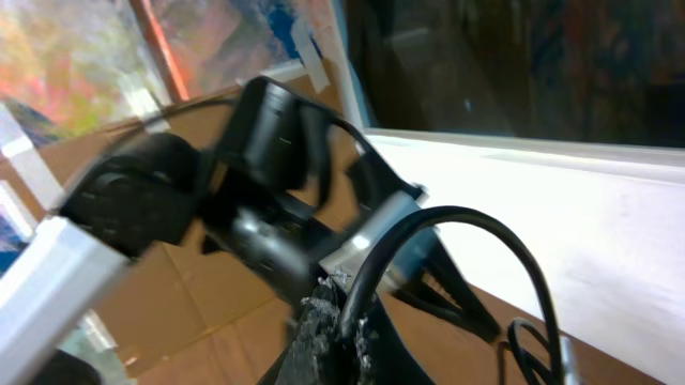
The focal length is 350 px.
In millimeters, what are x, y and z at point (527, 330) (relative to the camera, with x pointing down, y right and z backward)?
(289, 386, -708)

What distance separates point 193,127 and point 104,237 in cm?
70.3

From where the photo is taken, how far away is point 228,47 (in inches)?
33.99

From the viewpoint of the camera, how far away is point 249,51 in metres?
0.887

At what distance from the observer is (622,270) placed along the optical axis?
53.2 centimetres

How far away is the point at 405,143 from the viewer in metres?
0.880

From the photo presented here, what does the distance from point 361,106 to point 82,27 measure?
70.0 centimetres

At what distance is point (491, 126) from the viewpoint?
726mm

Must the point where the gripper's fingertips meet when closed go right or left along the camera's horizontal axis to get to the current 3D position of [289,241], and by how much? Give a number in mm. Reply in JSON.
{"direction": "left", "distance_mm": 32}

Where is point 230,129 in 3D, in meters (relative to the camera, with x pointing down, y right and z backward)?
(-0.039, -0.070, -0.223)

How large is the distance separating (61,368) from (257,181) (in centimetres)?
27.8

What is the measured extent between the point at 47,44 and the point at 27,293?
2.406ft

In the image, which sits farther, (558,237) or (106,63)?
(106,63)

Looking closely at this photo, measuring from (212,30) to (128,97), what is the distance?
0.830ft

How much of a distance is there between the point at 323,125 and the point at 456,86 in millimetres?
605

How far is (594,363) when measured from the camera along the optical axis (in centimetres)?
60.7

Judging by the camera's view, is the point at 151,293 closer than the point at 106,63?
No

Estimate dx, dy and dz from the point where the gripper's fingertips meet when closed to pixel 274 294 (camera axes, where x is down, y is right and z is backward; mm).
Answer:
(279, -195, -954)

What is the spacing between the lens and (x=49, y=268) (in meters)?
0.214

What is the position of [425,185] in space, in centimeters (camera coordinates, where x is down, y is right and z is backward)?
(-1.3, 21.6, -87.1)

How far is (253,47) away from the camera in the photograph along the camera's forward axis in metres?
0.889

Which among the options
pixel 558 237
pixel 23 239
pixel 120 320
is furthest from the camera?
pixel 120 320

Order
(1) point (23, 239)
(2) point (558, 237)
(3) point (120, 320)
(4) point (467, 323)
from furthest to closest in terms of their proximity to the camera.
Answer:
(3) point (120, 320) → (1) point (23, 239) → (2) point (558, 237) → (4) point (467, 323)

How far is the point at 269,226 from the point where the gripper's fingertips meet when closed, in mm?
143

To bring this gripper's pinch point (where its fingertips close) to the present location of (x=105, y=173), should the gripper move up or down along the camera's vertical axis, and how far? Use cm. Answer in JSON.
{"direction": "up", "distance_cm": 4.5}

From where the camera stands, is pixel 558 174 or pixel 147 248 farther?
pixel 558 174

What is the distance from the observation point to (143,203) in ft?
0.678
